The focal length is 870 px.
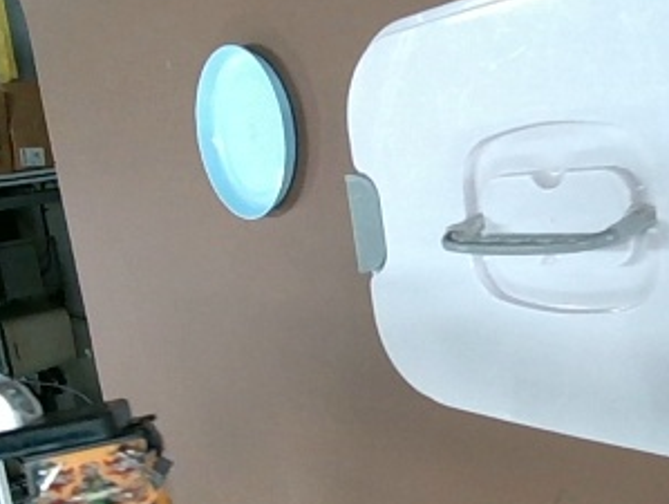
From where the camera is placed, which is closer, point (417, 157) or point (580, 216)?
point (580, 216)

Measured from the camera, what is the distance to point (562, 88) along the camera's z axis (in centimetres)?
42.0

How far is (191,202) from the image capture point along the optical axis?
112.7 centimetres

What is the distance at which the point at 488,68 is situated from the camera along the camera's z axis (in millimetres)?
456

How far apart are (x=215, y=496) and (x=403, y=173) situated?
2.780ft

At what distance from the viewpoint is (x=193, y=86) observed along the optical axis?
3.473 ft

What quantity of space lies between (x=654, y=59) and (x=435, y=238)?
0.181 meters

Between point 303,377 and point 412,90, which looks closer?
point 412,90

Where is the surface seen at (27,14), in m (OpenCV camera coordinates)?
(-0.503, -0.390, 1.477)

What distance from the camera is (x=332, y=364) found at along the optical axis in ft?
3.037

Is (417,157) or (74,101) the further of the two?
(74,101)

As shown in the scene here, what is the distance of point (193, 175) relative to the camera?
110.5cm

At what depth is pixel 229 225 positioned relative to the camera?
3.455ft

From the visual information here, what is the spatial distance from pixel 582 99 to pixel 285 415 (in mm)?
698

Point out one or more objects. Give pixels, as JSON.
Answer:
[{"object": "held switch", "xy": [101, 500]}]

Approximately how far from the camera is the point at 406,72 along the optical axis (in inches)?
20.07

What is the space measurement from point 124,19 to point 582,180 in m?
0.901

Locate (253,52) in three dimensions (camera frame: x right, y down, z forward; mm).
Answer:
(-81, -204, 905)
